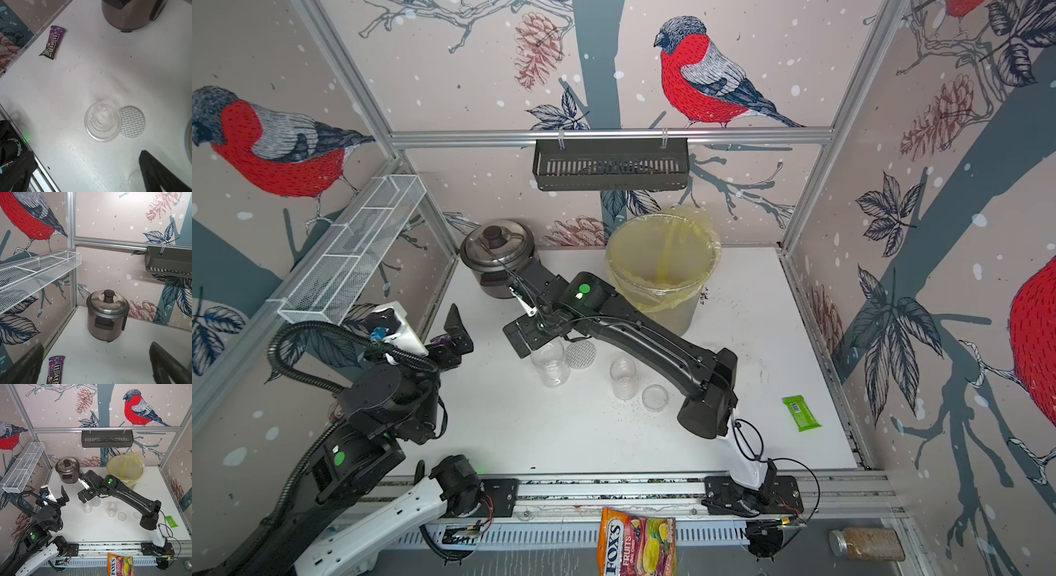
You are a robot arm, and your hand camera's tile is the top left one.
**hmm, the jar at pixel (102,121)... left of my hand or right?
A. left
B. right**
B.

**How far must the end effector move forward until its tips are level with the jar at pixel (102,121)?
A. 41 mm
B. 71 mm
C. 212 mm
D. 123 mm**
C.

